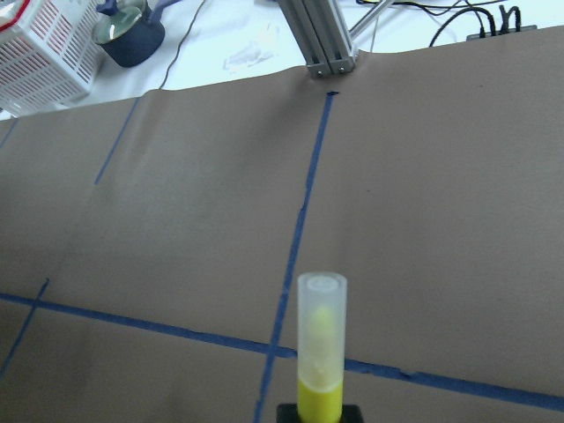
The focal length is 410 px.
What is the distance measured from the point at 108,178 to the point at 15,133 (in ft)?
1.374

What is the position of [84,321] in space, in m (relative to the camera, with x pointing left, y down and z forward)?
(0.263, 0.147, 0.538)

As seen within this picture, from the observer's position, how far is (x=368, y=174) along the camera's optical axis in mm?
465

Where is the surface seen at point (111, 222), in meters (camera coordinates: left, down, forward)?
(0.259, 0.019, 0.616)

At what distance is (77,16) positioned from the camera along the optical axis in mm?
1059

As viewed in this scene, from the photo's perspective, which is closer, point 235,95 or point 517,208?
point 517,208

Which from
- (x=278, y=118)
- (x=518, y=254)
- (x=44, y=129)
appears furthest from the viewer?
(x=44, y=129)

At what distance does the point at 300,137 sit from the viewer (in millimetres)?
539

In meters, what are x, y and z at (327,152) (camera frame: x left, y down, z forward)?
(-0.055, -0.071, 0.506)

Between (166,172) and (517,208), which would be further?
(166,172)

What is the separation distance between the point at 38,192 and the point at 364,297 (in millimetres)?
647

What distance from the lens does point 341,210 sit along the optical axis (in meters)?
0.457

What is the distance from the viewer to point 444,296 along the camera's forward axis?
366 mm

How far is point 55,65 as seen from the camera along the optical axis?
985 mm

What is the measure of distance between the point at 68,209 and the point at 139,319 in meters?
0.292

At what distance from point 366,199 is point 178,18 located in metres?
0.886

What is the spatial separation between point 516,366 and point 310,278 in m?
0.269

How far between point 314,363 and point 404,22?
28.26 inches

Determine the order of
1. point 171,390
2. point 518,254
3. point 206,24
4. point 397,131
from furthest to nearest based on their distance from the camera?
1. point 206,24
2. point 397,131
3. point 171,390
4. point 518,254

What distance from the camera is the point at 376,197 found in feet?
1.462

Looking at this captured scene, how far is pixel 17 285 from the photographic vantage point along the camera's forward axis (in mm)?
636

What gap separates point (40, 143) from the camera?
84.4cm

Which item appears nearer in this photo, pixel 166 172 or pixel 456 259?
pixel 456 259
